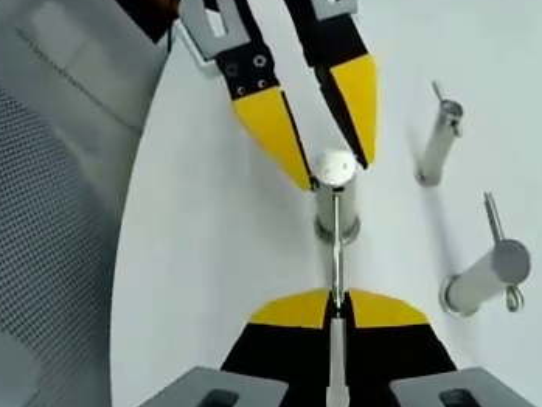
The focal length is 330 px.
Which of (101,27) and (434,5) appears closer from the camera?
(101,27)

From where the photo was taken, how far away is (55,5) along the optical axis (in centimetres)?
20.9

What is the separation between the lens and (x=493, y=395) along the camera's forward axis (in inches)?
1.82

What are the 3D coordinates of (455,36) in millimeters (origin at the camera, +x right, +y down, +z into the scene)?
(179, -160, 258)

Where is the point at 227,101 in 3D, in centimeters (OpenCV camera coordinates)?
(-3.6, -8.1, 25.8)

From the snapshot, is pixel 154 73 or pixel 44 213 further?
pixel 154 73

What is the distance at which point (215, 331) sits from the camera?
17.4cm

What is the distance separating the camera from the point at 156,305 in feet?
0.61

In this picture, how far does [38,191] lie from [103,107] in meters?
0.10

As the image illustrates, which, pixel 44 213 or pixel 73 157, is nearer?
pixel 44 213

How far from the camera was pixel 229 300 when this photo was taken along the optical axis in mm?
181

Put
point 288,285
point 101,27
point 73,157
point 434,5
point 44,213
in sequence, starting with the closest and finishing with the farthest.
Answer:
point 288,285, point 44,213, point 73,157, point 101,27, point 434,5

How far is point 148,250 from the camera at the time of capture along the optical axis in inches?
8.09

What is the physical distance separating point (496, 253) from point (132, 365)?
0.20 m

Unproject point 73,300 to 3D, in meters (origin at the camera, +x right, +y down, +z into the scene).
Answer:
(-0.143, 0.075, 0.202)

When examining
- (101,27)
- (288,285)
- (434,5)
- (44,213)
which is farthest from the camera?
(434,5)

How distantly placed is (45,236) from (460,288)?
0.844 feet

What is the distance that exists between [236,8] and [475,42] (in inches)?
10.15

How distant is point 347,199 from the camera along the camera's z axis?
0.15 meters

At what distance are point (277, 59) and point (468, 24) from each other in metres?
0.21

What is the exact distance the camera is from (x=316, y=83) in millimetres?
252

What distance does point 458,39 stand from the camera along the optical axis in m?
0.25

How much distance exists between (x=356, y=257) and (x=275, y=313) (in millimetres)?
94
